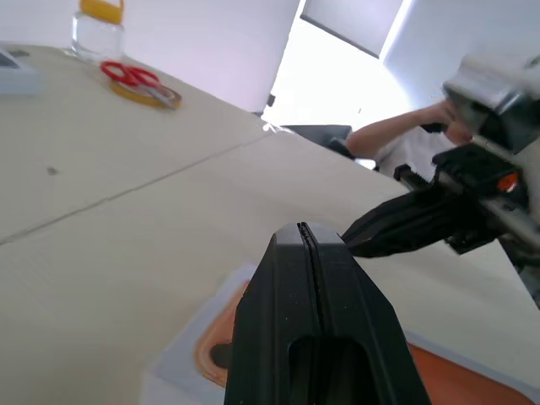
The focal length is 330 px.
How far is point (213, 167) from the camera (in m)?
0.384
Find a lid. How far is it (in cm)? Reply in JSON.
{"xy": [110, 14], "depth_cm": 54.0}
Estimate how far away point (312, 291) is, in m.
0.065
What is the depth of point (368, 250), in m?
0.195
